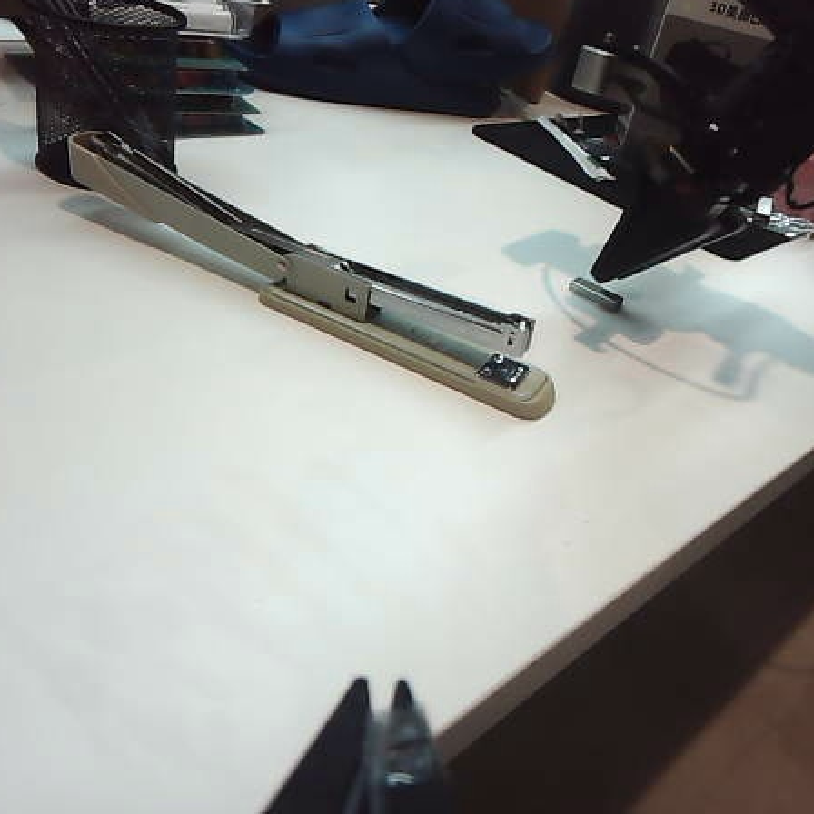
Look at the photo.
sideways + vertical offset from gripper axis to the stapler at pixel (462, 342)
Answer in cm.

Right 0.8 cm; down 10.8 cm.

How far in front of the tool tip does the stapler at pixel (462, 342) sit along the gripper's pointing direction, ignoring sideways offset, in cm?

31.4 cm.

